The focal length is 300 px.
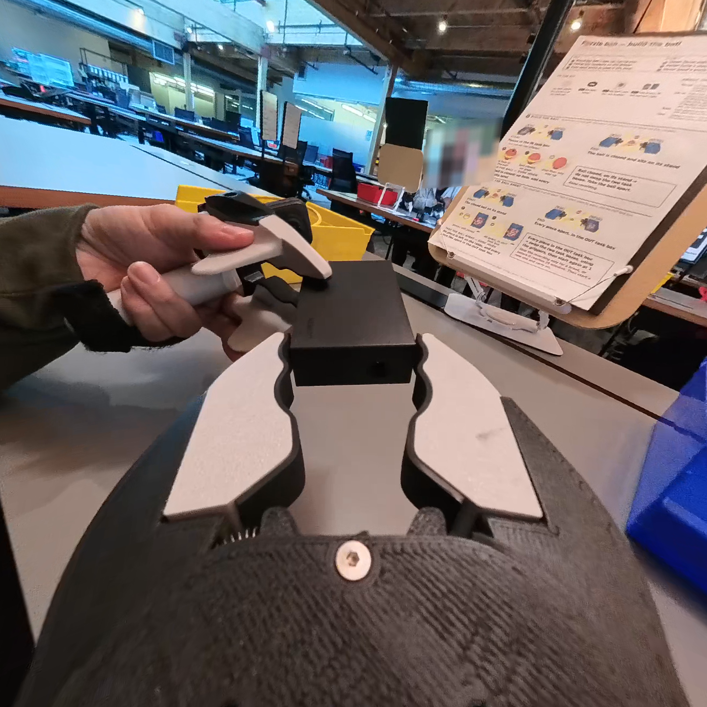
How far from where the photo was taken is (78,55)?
186.57 inches

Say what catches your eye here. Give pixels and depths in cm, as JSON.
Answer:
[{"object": "yellow bin", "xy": [337, 233], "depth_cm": 51.2}, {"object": "blue bin", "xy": [673, 478], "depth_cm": 20.6}, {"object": "tilted stand", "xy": [574, 172], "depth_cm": 46.5}, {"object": "grey table", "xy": [95, 382], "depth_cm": 24.3}, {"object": "switch", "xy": [351, 317], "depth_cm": 13.3}]

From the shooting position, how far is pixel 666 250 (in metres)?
0.390

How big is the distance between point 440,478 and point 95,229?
230mm

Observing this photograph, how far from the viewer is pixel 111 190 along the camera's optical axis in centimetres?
58.1

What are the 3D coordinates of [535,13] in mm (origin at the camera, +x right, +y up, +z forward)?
(2399, 4476, 3900)

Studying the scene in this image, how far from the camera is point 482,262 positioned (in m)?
0.502

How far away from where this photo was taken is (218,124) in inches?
187.25

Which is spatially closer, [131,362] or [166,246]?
[166,246]

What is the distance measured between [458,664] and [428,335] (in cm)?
9.8

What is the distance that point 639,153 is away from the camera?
426 millimetres

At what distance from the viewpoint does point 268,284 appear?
0.210 m

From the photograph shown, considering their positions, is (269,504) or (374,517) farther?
(374,517)

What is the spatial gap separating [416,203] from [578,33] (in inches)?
205.42

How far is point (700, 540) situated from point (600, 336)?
3.636 metres

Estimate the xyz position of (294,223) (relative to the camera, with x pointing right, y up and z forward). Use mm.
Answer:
(-55, 120, 274)

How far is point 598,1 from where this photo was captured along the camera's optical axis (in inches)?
141.10

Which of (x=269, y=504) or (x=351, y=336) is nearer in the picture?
(x=269, y=504)
